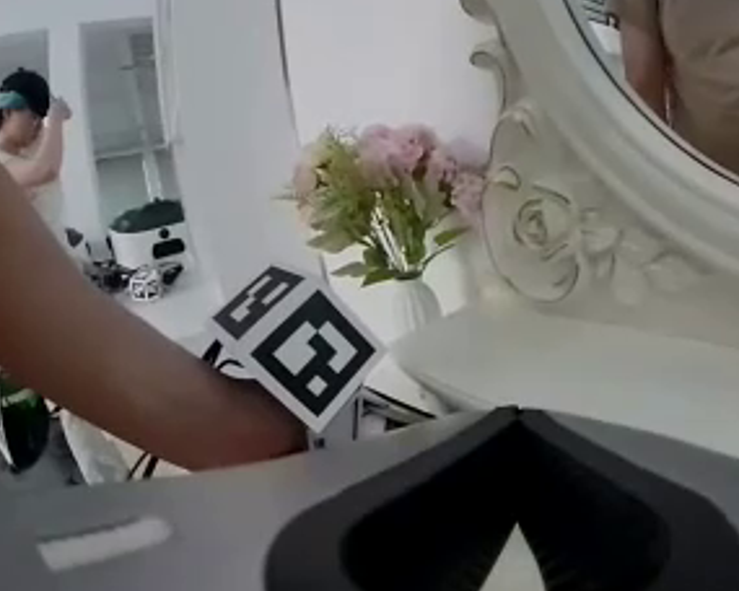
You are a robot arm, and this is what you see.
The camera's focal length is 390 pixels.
**Question:** Estimate how far from the lens point (480, 364) is.
**Answer:** Roughly 316 millimetres.

**Question:** Looking at this photo, what's the depth of point (211, 154)?
**Answer:** Close to 858 millimetres.

**Question:** distance camera point (631, 369)
**Answer:** Around 237 millimetres.

**Question:** How much distance separates the camera from point (483, 309)?
**Answer:** The camera is 410 millimetres from point (483, 309).

**Question:** what is distance of point (460, 123) to the camera
**Answer:** Looks like 405 millimetres.

**Question:** Let me know whether point (636, 208) is farther from the camera than 100 millimetres. Yes or no?
**Answer:** yes

